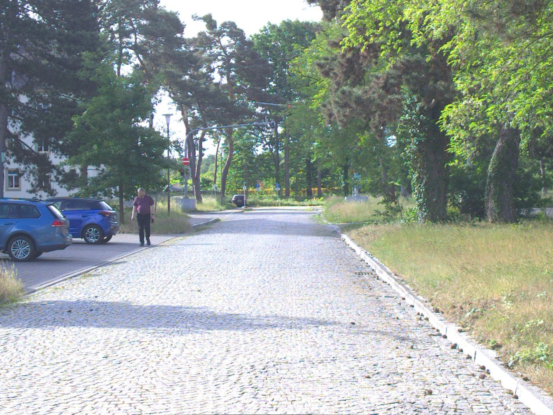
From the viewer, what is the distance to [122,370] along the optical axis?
1014cm

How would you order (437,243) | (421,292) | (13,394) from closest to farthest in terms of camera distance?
(13,394)
(421,292)
(437,243)

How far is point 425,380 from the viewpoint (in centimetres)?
973

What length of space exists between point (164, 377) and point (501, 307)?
528cm

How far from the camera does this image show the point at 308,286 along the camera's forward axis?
19380 mm

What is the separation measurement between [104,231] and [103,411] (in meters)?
29.3

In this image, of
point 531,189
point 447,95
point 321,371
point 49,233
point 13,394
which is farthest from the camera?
point 531,189

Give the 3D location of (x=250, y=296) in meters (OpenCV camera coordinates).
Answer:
(-0.39, 1.31, 17.44)

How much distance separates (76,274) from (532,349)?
14458mm

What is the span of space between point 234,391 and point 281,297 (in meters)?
8.29

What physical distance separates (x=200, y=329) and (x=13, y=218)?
15.8m

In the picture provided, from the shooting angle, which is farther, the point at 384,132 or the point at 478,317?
the point at 384,132

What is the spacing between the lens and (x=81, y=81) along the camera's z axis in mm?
57110

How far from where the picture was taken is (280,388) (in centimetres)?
918

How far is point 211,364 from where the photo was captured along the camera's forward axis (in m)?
10.4

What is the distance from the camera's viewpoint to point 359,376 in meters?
9.92

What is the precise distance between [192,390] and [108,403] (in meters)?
0.80

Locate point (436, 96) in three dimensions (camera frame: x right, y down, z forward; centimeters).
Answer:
(465, -319, 3441)

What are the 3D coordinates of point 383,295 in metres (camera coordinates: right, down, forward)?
(1.66, 1.35, 18.36)

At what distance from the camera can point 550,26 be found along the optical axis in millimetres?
16863

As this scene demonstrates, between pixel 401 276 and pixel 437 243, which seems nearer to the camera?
pixel 401 276

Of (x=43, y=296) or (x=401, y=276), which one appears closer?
(x=43, y=296)

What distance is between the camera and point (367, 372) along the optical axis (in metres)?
10.1
